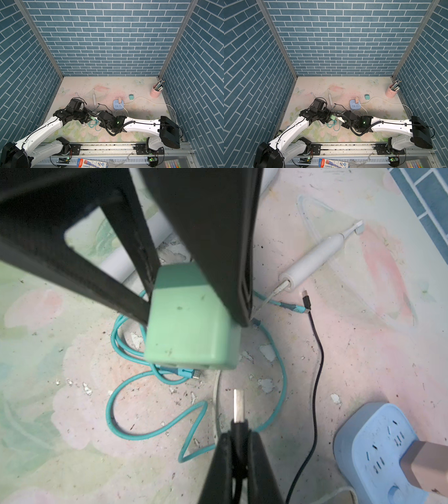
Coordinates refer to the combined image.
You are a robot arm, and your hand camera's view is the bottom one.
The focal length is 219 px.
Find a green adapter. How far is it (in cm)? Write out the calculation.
Position in the image: (189, 324)
Edges: (150, 311), (231, 318)
Span in the image = sqrt((231 - 150)**2 + (318 - 311)**2) = 81 px
Physical span ~ 3.9 cm
Distance from the camera = focal length * physical span / span in the image = 219 * 3.9 / 81 = 10.5 cm
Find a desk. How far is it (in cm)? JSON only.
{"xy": [392, 351], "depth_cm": 32.6}
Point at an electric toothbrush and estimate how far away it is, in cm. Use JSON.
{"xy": [318, 256], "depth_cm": 30.8}
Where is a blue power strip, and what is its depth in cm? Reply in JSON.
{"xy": [371, 439], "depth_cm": 23.4}
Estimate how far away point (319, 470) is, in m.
0.235
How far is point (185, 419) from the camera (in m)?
0.208
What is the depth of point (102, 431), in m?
0.185
